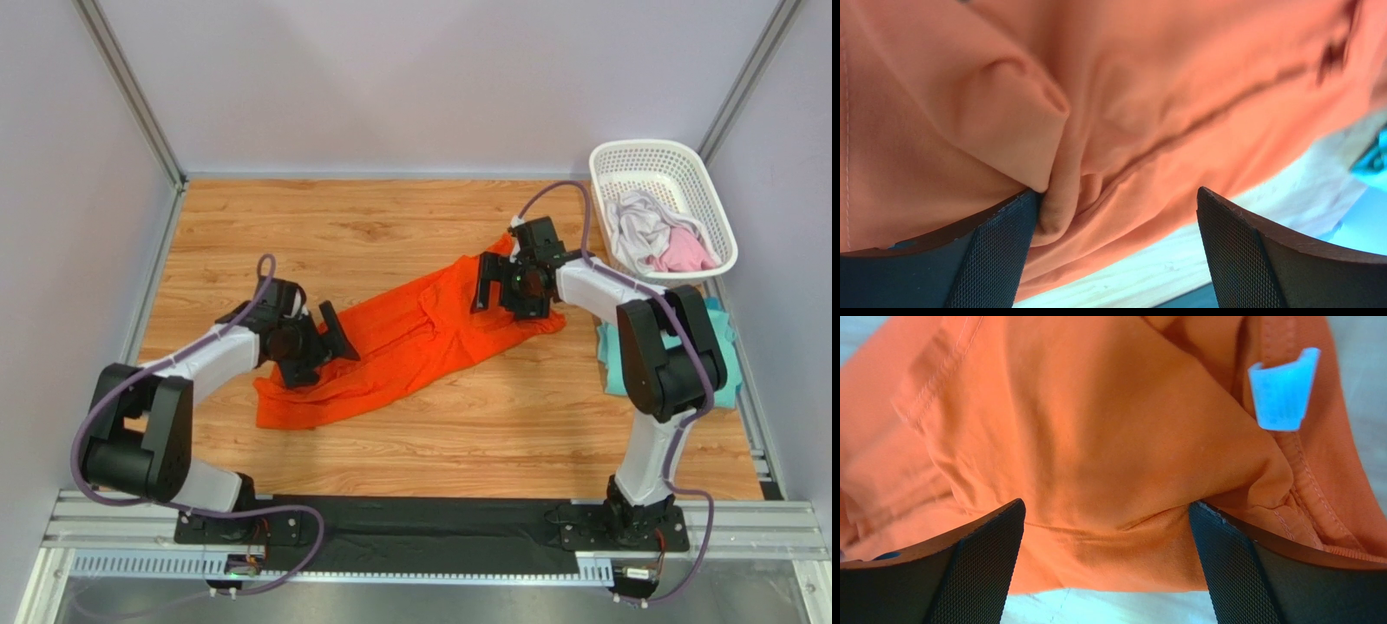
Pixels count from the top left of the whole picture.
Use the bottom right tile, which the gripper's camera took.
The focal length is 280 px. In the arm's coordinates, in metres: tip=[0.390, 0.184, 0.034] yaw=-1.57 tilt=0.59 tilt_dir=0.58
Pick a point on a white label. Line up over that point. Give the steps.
White label: at (1284, 390)
Where the gripper would land: (1109, 499)
Error right in the image ≈ 0.073 m
Error up in the image ≈ 0.060 m
Image right, in the arm's axes = (cos(yaw), sin(yaw)) = (cos(-1.57), sin(-1.57)) = (0.001, -1.000)
Image up, in the arm's axes = (-sin(yaw), cos(yaw)) = (1.000, 0.001)
Move = error right · image right + error up · image up = 0.073 · (0.001, -1.000) + 0.060 · (1.000, 0.001) = (0.060, -0.073) m
Target = tip + move = (0.390, 0.184) + (0.060, -0.073) = (0.450, 0.111) m
Distance to move = √(0.060² + (-0.073)²) = 0.094 m
Lined up before moving (within 0.02 m)? 0.094 ≥ 0.02, so no
